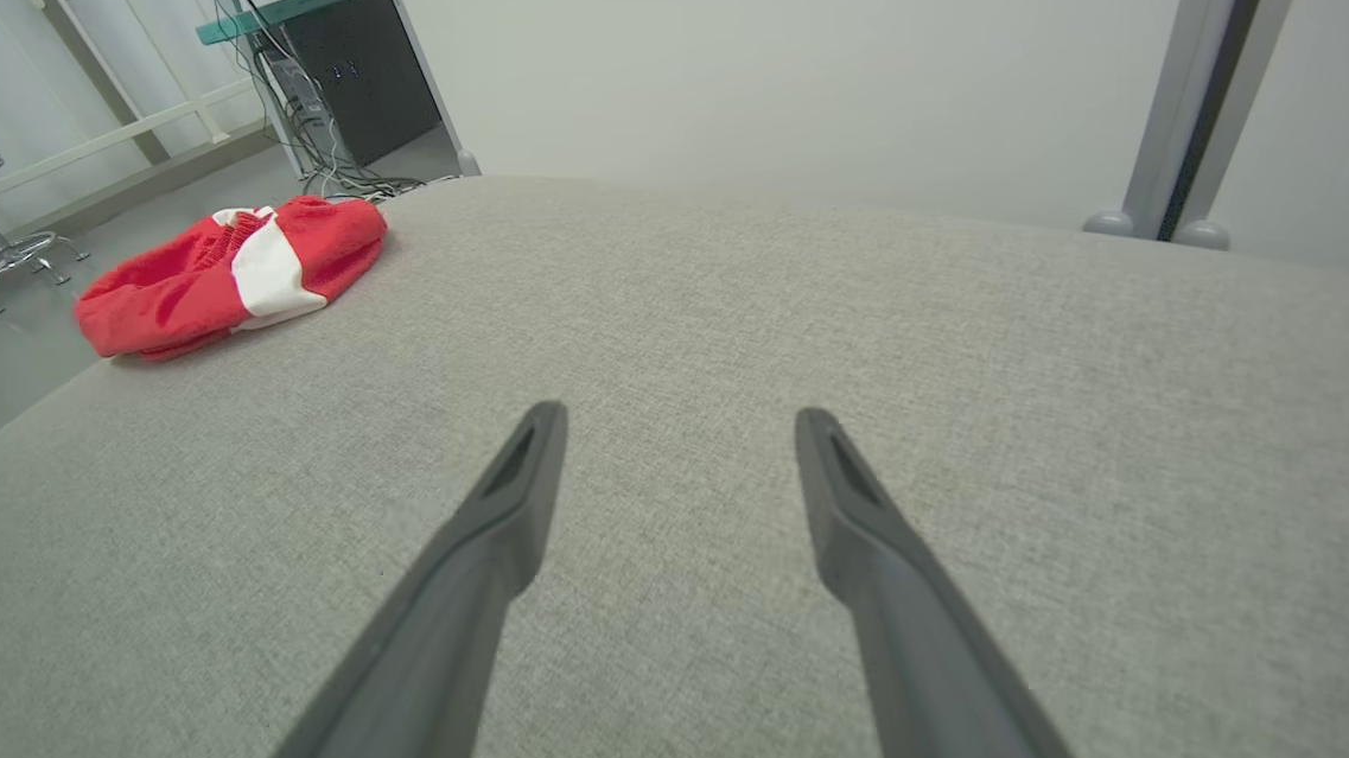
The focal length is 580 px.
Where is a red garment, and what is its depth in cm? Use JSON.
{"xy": [262, 262], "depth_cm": 35.2}
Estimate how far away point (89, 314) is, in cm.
37.2
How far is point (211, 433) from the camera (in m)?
0.282
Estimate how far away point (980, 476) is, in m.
0.176
